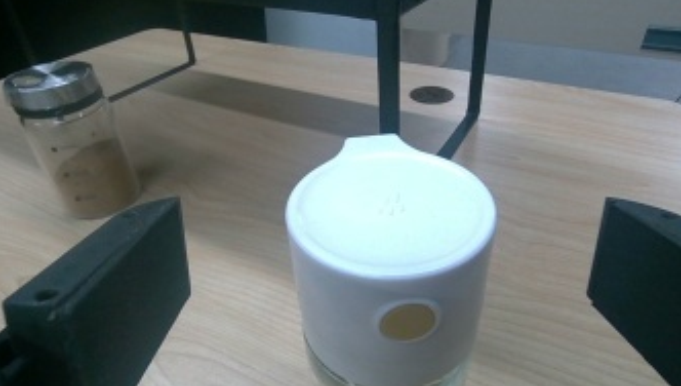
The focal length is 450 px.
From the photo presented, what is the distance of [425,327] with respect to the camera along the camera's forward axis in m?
0.131

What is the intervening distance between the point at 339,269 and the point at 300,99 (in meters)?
0.449

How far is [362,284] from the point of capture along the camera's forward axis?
12.4 centimetres

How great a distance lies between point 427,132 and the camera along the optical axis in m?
0.471

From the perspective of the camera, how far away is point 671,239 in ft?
0.256

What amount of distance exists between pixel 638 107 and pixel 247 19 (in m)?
1.492

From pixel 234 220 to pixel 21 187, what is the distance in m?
0.217

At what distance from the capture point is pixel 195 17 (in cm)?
146.0

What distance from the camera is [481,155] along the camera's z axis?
1.406 ft

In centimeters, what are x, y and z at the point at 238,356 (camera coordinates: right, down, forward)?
(-6.0, 9.6, 26.5)

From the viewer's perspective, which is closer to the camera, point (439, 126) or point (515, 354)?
point (515, 354)

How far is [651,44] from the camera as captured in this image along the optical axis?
136.1cm

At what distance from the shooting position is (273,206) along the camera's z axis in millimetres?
379

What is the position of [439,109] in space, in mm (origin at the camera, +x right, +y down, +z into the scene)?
(115, -96, 512)

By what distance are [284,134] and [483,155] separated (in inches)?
8.10

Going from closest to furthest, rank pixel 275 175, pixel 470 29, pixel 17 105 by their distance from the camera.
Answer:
1. pixel 17 105
2. pixel 275 175
3. pixel 470 29

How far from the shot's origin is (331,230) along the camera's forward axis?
13.5 cm

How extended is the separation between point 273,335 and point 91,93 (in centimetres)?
23.7

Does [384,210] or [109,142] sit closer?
[384,210]

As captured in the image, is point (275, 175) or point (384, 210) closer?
point (384, 210)

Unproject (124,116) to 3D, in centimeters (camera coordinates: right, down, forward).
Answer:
(-25.7, -9.2, 53.0)

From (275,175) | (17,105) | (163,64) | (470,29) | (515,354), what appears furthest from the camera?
(470,29)

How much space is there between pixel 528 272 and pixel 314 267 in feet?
0.736
